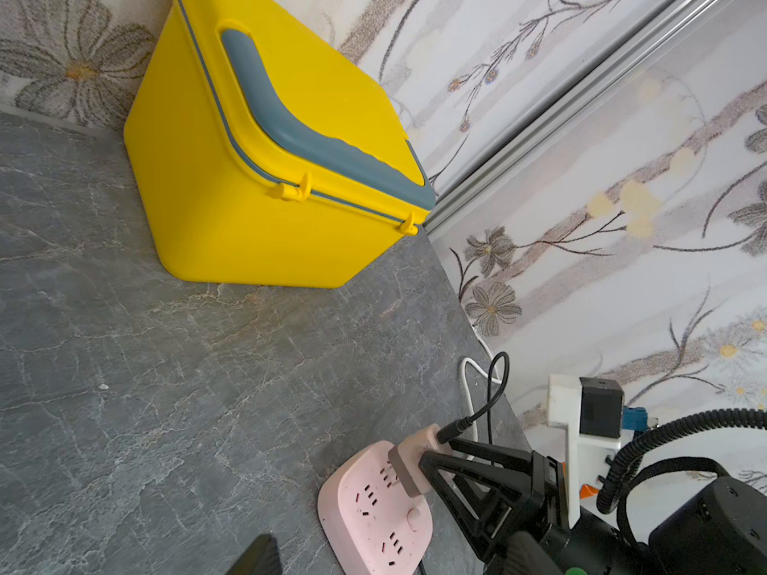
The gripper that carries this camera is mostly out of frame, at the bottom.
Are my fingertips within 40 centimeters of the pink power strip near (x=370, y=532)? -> yes
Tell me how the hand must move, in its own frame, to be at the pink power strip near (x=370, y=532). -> left 1.4 centimeters, down 17.8 centimeters, forward 14.3 centimeters
